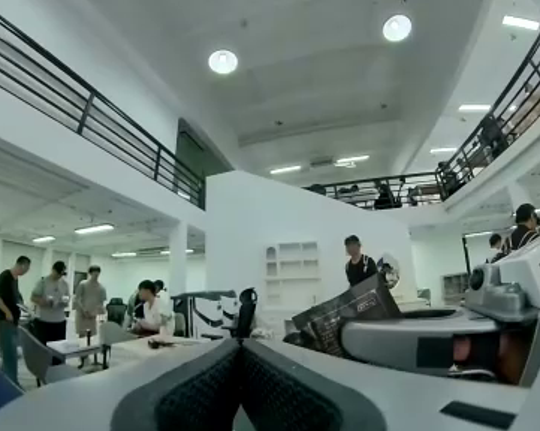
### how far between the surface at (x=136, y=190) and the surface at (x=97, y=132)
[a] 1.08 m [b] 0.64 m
a

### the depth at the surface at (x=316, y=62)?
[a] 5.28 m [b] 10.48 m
a

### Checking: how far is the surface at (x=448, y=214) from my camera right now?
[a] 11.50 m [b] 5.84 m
b

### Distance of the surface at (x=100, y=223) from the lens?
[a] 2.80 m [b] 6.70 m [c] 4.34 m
c

